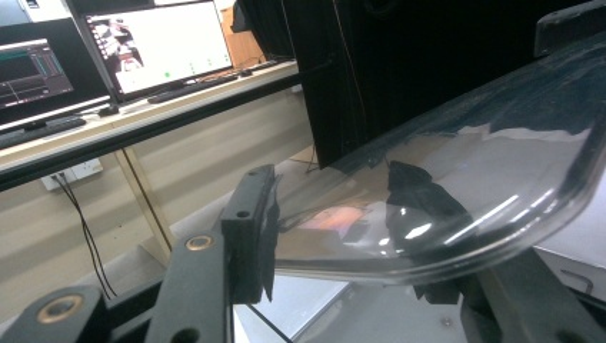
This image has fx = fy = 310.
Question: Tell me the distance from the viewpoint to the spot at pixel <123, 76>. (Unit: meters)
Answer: approx. 1.395 meters

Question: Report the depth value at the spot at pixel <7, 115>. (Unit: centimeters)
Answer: approx. 118.9 centimeters

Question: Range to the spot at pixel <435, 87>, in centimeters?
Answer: approx. 131.8 centimeters

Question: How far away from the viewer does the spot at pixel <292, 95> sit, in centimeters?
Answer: approx. 169.1 centimeters

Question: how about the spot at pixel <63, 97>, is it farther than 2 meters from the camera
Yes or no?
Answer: no

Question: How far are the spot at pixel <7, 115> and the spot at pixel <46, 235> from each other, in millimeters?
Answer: approx. 535 millimeters

